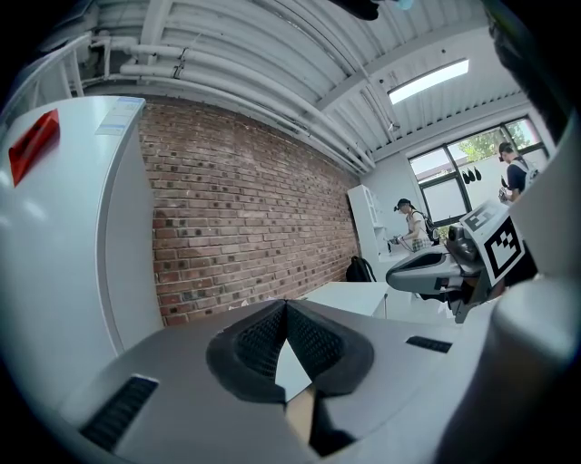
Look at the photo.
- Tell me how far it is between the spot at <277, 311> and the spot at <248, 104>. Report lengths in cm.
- approx. 155.2 cm
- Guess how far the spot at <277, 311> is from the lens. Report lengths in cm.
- approx. 9.3 cm
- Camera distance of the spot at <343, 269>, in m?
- approx. 1.620 m
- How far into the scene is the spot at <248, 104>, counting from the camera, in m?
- approx. 0.986 m
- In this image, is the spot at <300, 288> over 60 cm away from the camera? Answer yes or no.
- yes
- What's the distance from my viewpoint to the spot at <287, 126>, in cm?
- approx. 144.4 cm
